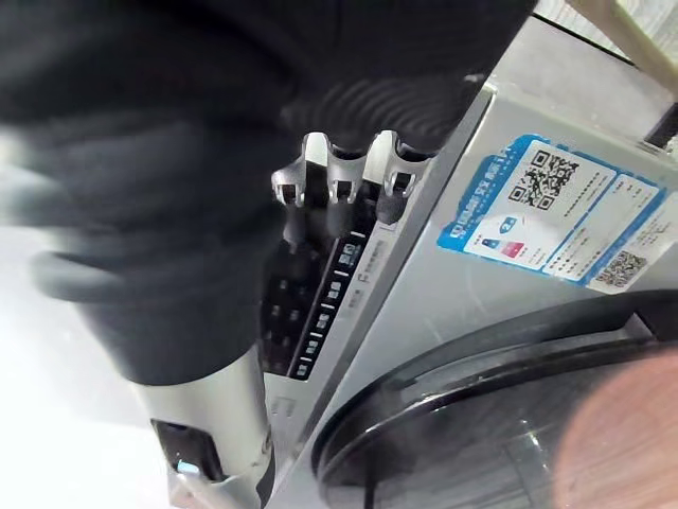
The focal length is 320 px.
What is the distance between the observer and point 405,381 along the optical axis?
0.796 ft

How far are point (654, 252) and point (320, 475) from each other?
0.328m

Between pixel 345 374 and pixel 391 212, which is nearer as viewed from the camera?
pixel 391 212

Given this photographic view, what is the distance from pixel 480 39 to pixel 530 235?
147 millimetres

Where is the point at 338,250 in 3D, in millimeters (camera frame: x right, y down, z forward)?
(5, -9, 181)

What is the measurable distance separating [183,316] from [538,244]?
7.10 inches

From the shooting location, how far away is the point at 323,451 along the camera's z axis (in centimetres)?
30.8

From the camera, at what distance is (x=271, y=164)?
0.216 feet

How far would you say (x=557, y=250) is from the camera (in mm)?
177

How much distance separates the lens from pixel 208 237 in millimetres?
63

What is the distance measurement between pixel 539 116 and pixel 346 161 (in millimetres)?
94

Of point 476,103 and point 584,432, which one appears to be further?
point 584,432

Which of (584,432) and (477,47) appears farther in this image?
(584,432)

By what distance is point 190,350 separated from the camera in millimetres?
79

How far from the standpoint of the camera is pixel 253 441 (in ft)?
0.388

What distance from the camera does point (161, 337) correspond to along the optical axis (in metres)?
0.074

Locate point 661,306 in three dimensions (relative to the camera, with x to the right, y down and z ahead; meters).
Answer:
(0.215, 0.027, 0.204)

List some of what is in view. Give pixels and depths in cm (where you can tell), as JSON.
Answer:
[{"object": "control panel", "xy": [319, 308]}, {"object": "blue sticker", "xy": [551, 212], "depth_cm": 16.6}]
